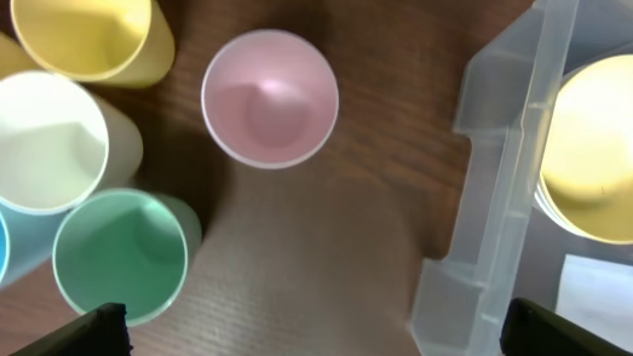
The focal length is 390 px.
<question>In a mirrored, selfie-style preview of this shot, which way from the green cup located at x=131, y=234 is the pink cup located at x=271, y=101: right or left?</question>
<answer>left</answer>
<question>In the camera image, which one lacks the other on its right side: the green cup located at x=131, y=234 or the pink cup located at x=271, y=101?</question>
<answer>the pink cup</answer>
